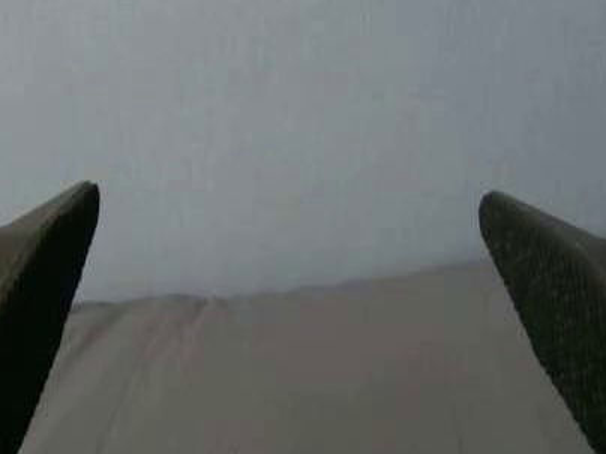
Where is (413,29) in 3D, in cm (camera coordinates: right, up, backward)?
(9.9, 13.6, -45.7)

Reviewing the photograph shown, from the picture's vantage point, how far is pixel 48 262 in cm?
9.7

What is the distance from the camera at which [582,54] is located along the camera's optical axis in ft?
1.51

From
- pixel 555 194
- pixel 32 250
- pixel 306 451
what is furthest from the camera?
pixel 555 194

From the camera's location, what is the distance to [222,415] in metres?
0.41

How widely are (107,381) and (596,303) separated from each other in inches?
17.76

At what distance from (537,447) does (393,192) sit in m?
0.23

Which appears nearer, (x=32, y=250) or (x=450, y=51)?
(x=32, y=250)

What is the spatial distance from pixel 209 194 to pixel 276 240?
3.33 inches

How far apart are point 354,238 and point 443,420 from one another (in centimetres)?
20.1

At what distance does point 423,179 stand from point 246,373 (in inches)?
9.09

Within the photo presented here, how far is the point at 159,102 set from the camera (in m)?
0.49

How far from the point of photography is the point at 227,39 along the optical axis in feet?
1.53

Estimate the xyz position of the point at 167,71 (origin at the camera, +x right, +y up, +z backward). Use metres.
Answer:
(-0.138, 0.118, -0.478)

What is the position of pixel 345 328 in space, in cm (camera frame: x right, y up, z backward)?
(3.8, -7.2, -46.9)

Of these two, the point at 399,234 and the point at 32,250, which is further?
the point at 399,234

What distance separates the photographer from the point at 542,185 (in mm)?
510

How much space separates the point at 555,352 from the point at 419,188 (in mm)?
415

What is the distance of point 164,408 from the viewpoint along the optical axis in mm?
422

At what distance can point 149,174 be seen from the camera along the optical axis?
52.3 cm

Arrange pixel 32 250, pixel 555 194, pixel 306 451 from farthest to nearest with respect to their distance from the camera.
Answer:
pixel 555 194 → pixel 306 451 → pixel 32 250

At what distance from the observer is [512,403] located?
374 mm
